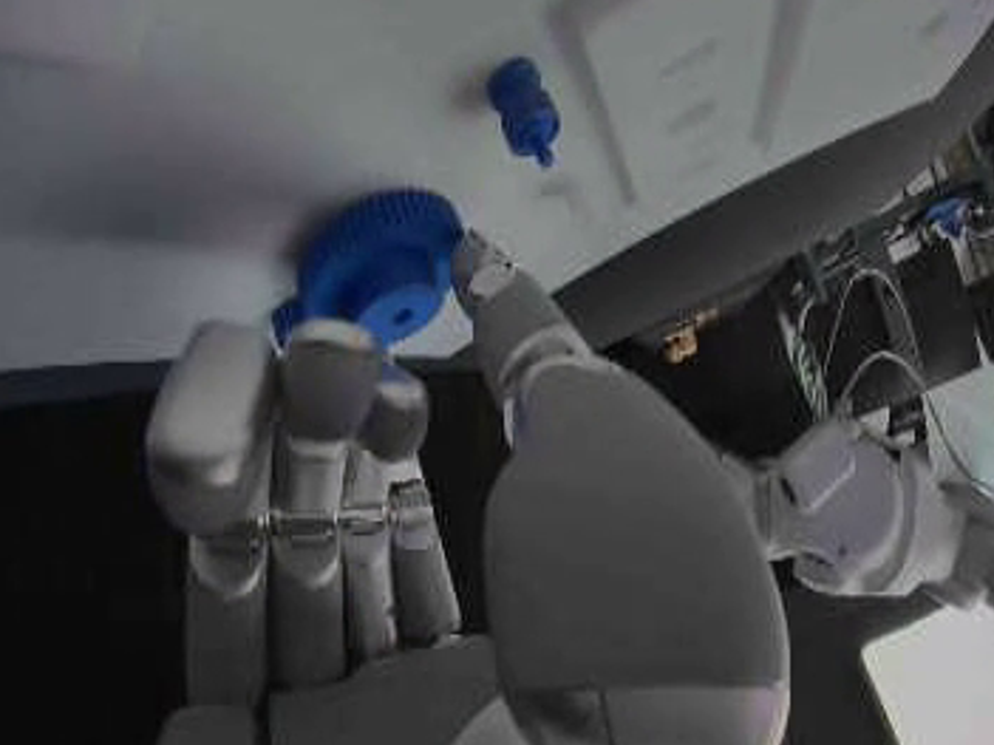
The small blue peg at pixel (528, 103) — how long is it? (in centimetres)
Probably 2.3 centimetres.
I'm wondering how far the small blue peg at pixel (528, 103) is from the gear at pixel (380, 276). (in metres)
~0.061 metres
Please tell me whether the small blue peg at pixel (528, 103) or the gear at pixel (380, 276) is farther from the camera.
The gear is farther.
